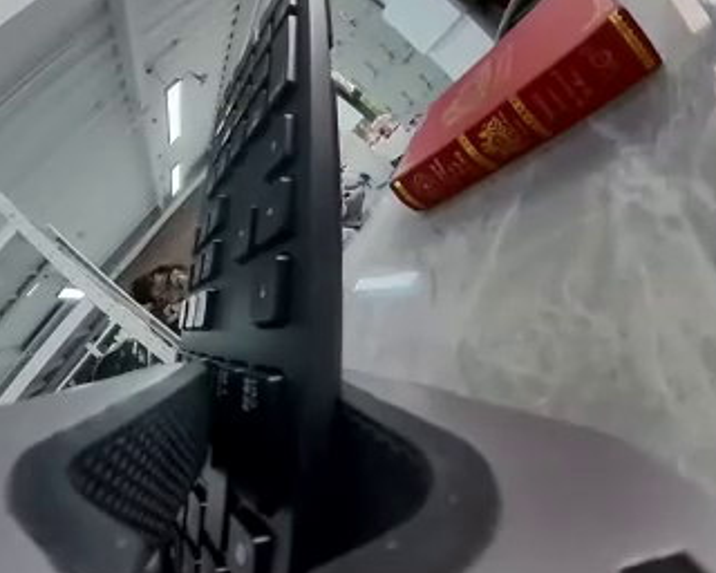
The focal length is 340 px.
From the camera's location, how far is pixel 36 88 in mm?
1302

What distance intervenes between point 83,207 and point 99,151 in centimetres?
93.7

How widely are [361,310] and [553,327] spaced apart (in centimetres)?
22.1

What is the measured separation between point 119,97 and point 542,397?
3.527 meters

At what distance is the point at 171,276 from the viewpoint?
6.681ft

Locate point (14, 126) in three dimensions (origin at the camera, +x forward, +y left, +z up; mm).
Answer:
(1343, 2312, 991)

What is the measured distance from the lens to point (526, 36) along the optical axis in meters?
0.271

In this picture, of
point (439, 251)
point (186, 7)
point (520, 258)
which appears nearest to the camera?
point (520, 258)

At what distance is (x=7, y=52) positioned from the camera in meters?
0.769

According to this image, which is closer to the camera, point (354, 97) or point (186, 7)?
point (186, 7)

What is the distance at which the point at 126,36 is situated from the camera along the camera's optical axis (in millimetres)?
1547

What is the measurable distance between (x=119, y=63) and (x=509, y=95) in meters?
3.106

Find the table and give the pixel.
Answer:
(696, 307)

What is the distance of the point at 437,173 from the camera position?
333 millimetres

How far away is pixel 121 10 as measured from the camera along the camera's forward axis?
4.311 ft

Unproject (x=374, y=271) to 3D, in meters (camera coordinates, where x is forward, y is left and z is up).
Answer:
(0.409, -0.020, 0.017)

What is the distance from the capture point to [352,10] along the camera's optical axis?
2.305m
